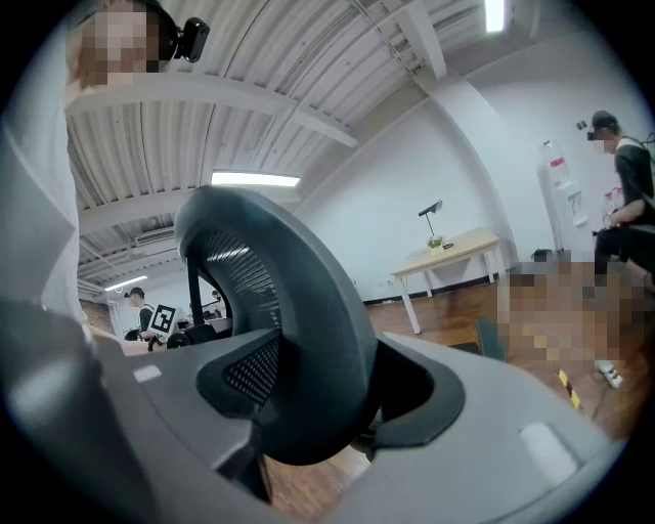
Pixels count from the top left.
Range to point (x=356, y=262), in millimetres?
approx. 2843 millimetres
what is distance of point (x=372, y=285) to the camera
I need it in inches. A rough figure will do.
approx. 108 inches
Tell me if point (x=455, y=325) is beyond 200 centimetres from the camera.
no
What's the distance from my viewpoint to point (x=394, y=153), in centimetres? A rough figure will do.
approx. 190 centimetres
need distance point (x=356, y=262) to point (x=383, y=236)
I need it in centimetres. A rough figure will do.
approx. 72 centimetres
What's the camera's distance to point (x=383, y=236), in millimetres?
approx. 2392 millimetres
